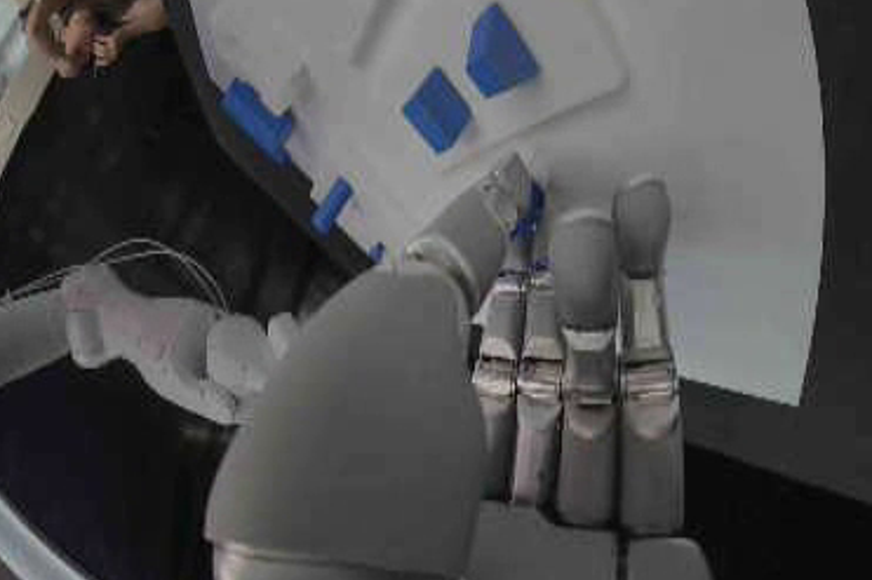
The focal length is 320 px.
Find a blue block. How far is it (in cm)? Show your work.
Pixel: (499, 59)
Edges: (475, 23), (514, 87)
Span in the image = √((514 - 475)² + (87 - 23)²) = 75 px
True span ≈ 1.9 cm
Distance from the camera = focal length × true span / span in the image = 320 × 1.9 / 75 = 8.1 cm
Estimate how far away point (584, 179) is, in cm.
11.7
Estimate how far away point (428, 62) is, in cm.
10.7
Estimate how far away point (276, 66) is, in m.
0.157
